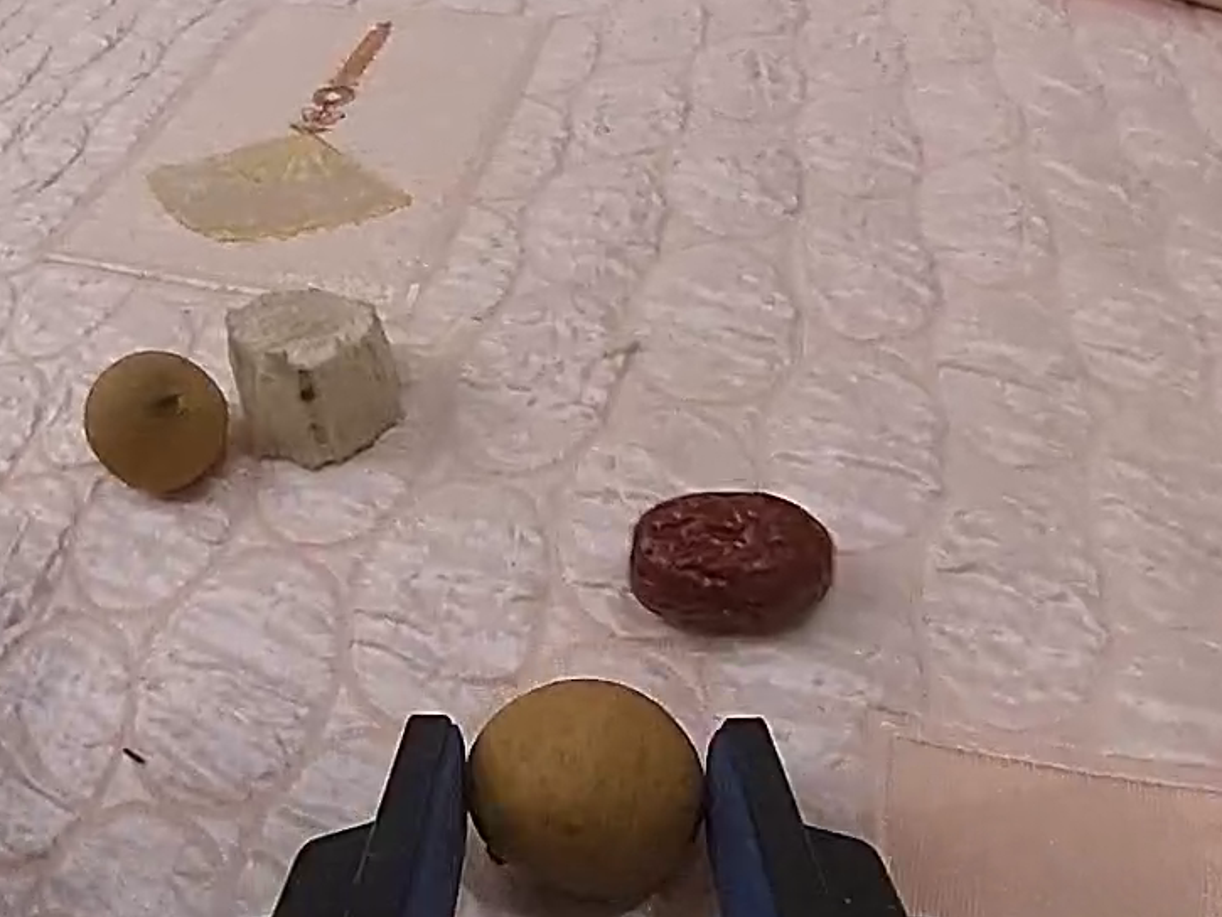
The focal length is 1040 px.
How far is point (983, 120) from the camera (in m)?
0.23
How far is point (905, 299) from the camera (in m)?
0.19
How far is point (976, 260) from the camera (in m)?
0.19
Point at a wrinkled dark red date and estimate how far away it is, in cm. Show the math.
Location: (712, 558)
Opposite edges: (631, 563), (833, 563)
Size in the image = 833 - 631 = 202 px
True size: about 2.8 cm
Distance = focal length * true size / size in the image = 1040 * 2.8 / 202 = 14.4 cm
